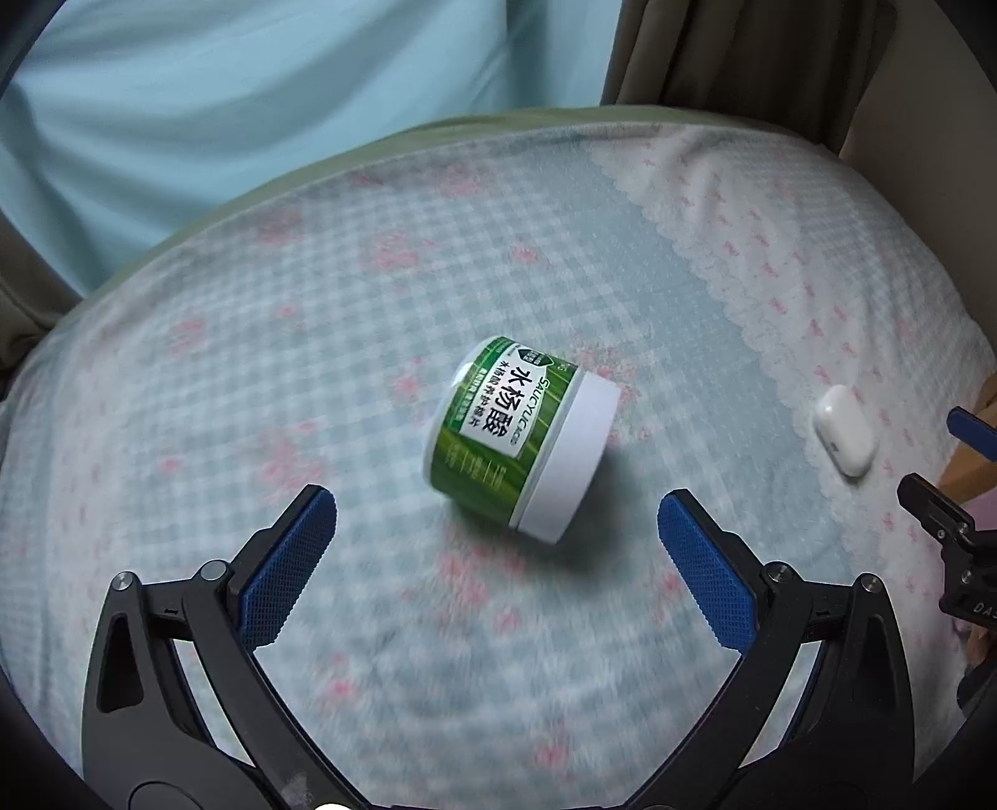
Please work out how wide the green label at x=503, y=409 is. 33 mm
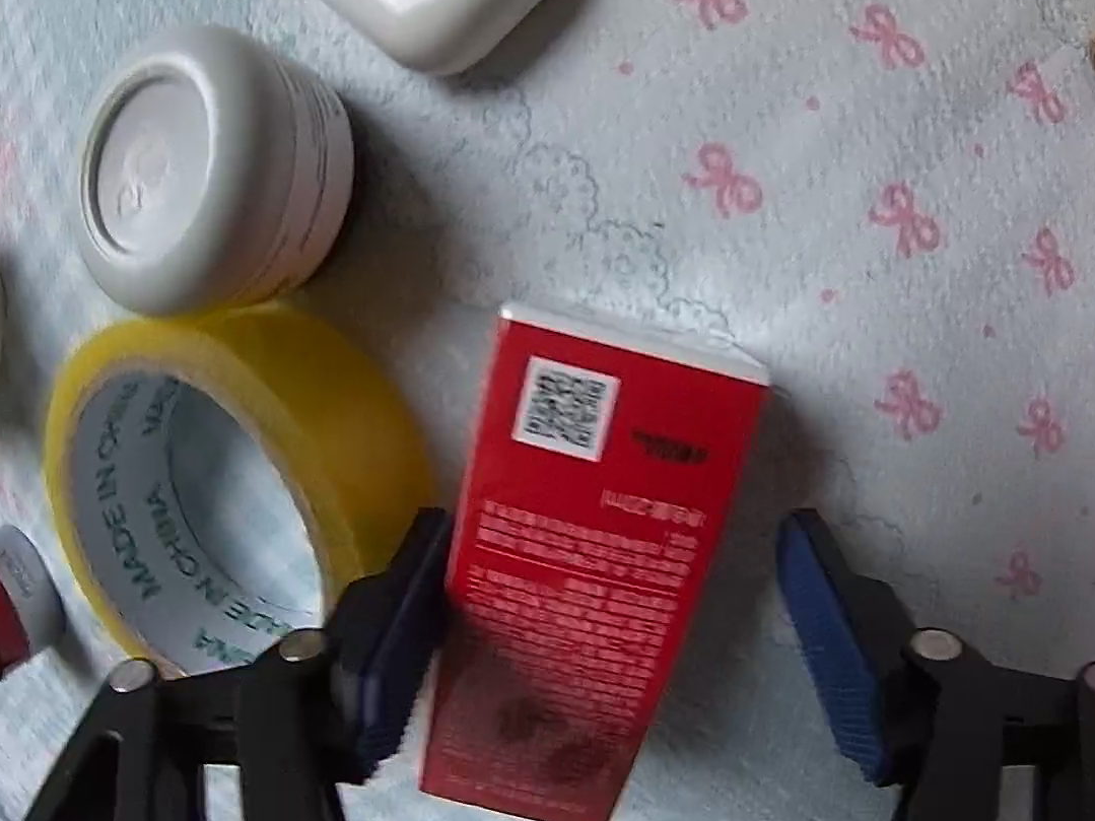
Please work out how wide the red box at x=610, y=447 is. 38 mm
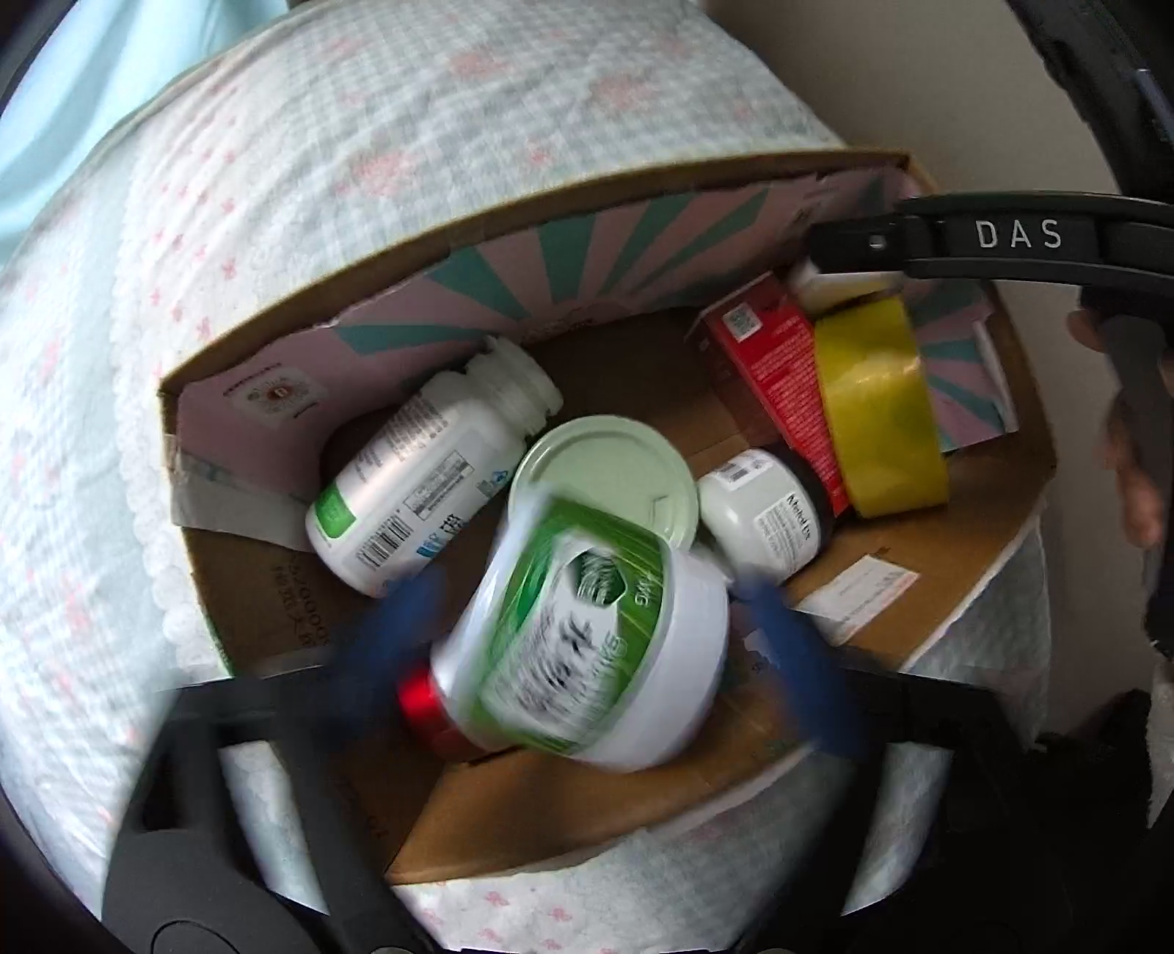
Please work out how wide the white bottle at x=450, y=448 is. 45 mm
